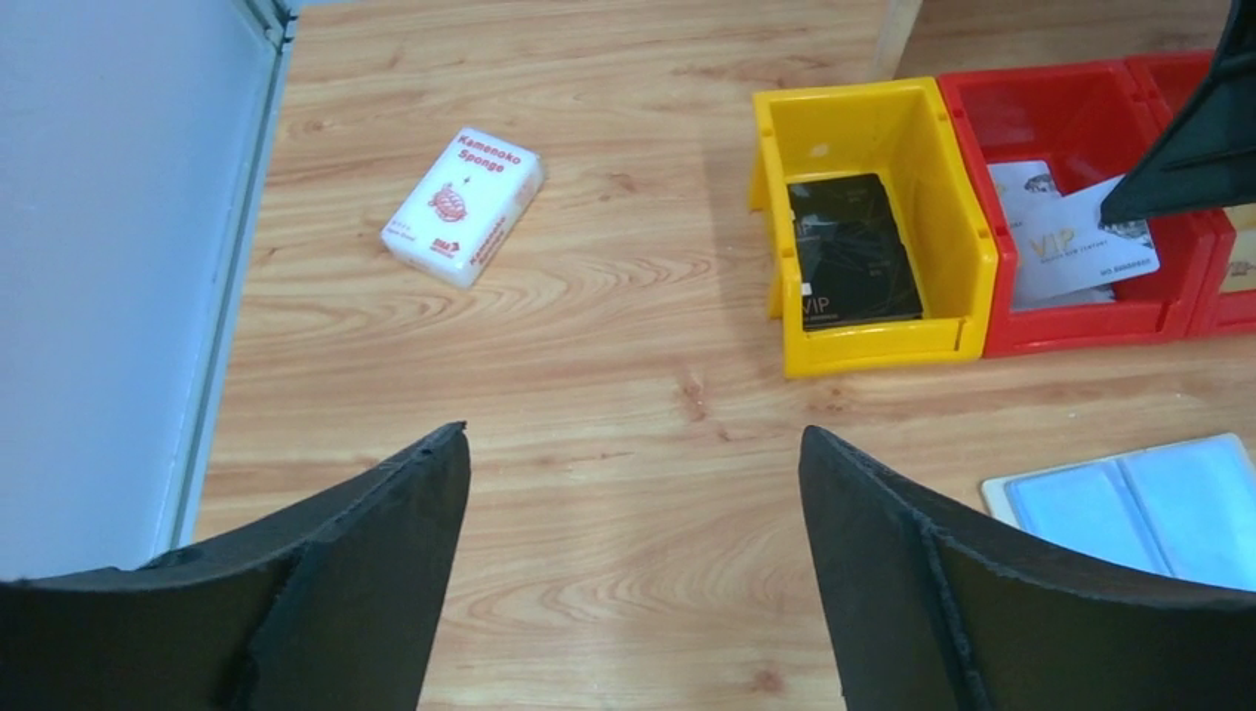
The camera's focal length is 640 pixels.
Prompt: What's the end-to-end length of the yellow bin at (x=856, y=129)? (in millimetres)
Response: Around 182 mm, longest side.

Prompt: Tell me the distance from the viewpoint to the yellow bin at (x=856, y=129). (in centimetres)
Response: About 43.4 cm from the camera.

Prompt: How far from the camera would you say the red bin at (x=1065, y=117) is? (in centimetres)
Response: Approximately 43.8 cm.

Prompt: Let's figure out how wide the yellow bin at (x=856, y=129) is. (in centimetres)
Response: 12.1 cm wide.

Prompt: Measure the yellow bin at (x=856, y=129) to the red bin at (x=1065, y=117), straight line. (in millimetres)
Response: They're about 148 mm apart.

